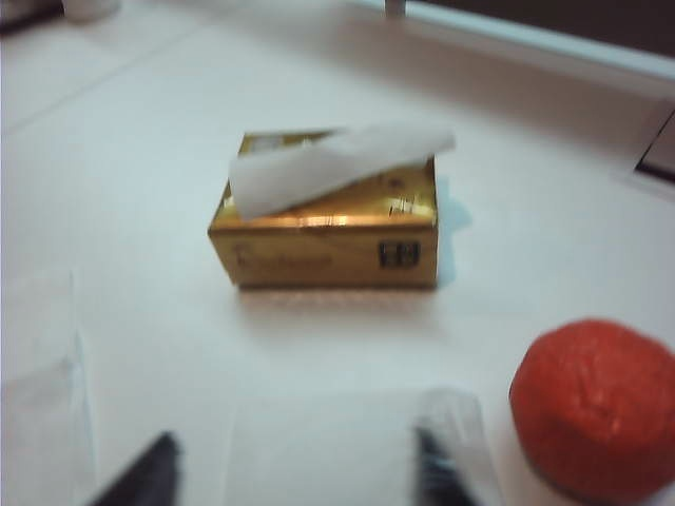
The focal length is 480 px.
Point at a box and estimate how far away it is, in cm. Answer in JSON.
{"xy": [366, 234], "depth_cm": 26.8}
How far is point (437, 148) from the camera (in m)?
0.27
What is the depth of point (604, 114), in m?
0.40
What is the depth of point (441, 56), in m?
0.49
